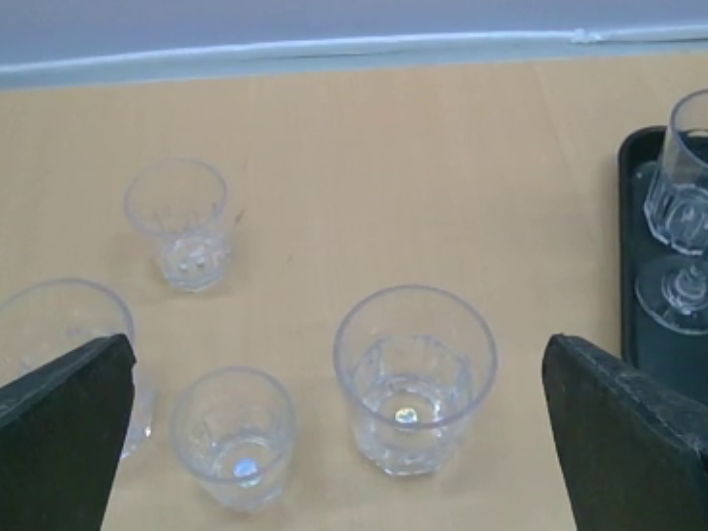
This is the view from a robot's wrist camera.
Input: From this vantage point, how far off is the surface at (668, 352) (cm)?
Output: 48.3 cm
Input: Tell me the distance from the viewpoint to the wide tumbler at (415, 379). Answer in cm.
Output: 47.2 cm
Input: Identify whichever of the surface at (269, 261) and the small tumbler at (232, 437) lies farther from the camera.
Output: the surface at (269, 261)
